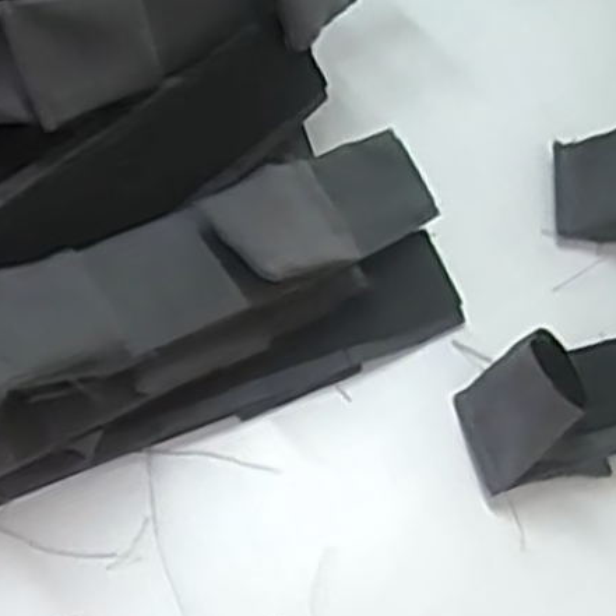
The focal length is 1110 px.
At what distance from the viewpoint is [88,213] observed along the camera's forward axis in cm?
41.4

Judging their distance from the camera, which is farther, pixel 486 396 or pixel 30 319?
pixel 486 396

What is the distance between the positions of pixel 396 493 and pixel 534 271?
0.385 feet

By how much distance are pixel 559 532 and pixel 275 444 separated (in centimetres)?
11.5

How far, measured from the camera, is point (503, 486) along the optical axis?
0.416m

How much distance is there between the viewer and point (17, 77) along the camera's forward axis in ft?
1.320

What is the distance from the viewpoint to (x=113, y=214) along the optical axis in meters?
0.418

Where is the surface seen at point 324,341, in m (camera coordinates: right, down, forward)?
(0.007, 0.013, 0.437)

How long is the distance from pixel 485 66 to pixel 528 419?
0.194 m

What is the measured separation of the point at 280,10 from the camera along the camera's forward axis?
1.430ft

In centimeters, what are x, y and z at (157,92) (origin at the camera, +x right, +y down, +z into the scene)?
(-5.6, -8.0, 42.2)

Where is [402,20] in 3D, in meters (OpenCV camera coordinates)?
(0.045, -0.136, 0.529)

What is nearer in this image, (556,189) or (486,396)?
(486,396)

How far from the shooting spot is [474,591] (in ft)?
1.344

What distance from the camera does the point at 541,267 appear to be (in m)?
0.474

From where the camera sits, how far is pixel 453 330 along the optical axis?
0.457 meters

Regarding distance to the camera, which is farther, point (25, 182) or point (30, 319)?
point (25, 182)

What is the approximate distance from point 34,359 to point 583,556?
0.215m

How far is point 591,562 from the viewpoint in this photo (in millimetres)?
416

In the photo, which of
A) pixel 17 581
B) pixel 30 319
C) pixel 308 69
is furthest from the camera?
pixel 308 69

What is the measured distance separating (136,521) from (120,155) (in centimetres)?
13.6

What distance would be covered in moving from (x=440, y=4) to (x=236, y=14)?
13.7 cm

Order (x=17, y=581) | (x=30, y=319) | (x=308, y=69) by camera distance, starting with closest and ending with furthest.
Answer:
1. (x=30, y=319)
2. (x=17, y=581)
3. (x=308, y=69)
